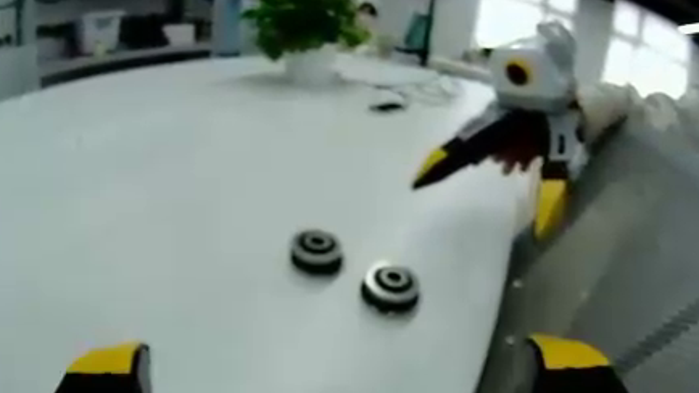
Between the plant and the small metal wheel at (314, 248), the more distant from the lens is the plant.
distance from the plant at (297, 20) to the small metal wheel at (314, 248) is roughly twenty-nine inches
